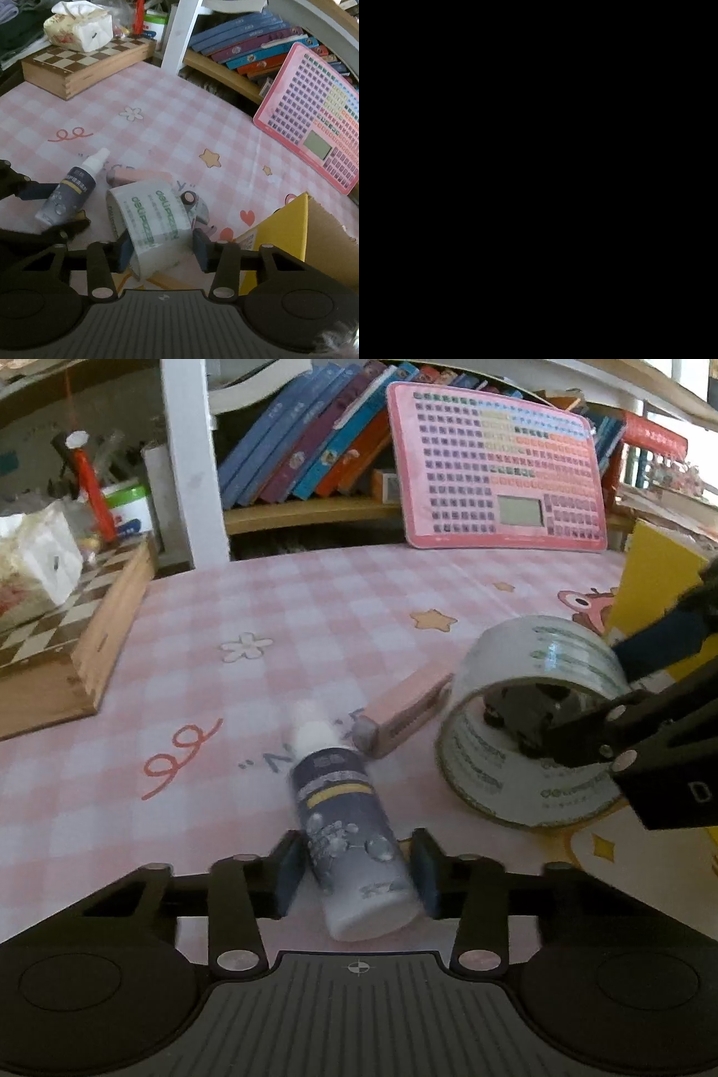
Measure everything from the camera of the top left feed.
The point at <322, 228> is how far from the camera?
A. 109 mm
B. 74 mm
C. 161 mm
C

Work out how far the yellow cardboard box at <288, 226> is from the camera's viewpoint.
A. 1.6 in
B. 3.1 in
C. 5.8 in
C

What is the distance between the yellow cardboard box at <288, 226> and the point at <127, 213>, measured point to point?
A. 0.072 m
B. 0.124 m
B

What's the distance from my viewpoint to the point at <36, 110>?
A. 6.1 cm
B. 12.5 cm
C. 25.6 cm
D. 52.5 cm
C

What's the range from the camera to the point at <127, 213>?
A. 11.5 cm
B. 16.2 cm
A

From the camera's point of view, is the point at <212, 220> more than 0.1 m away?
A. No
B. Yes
B

